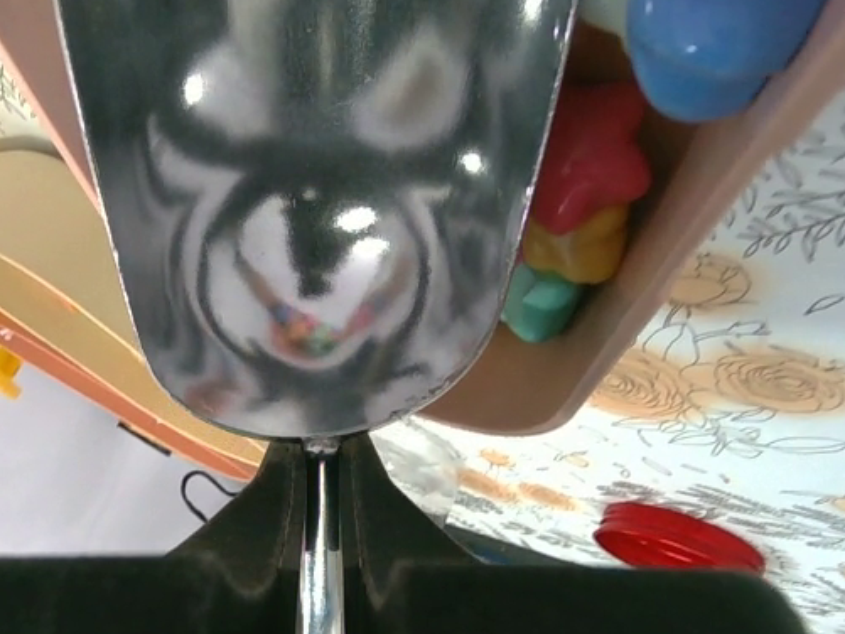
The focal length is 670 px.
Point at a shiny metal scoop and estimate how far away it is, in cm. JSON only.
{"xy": [317, 120], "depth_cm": 7.9}
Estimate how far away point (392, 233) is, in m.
0.090
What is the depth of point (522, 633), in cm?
3.2
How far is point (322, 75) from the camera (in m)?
0.076
